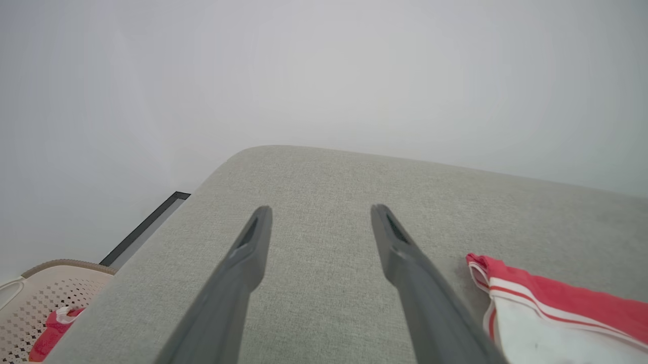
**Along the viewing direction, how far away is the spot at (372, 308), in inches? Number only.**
8.6

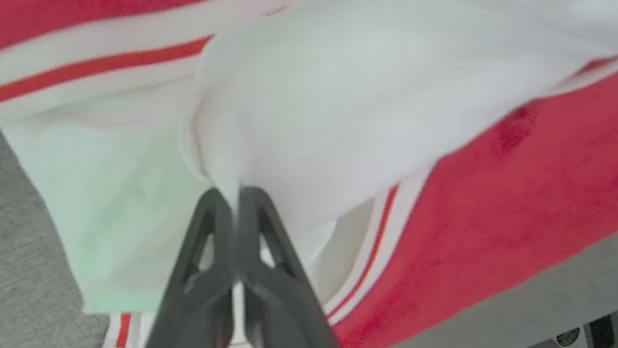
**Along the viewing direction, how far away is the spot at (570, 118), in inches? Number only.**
7.4

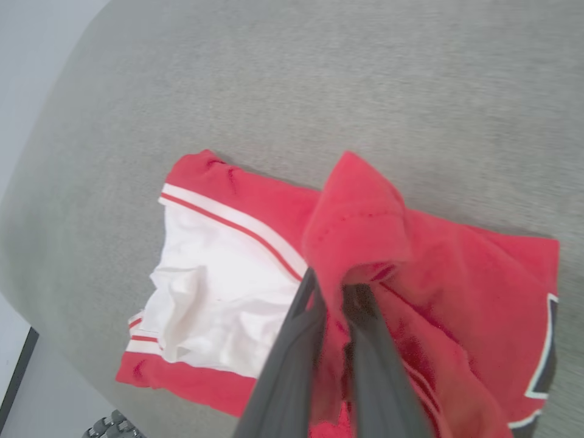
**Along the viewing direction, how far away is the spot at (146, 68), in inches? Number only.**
14.5

